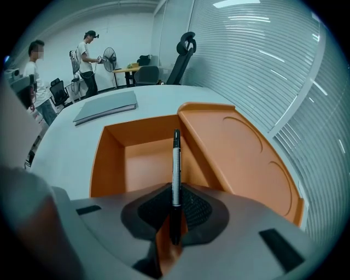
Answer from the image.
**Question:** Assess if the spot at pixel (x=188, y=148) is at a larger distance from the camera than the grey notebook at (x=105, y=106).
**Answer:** No.

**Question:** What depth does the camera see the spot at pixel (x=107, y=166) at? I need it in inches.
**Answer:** The camera is 3.7 inches from the spot at pixel (x=107, y=166).

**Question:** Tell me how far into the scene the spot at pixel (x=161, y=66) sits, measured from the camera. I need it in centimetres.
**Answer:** It's 135.3 centimetres away.

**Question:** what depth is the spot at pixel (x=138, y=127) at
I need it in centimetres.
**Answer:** That's 12.3 centimetres.

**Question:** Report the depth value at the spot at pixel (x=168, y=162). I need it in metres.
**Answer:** Estimated at 0.137 metres.

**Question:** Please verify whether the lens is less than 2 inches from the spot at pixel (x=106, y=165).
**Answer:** No.

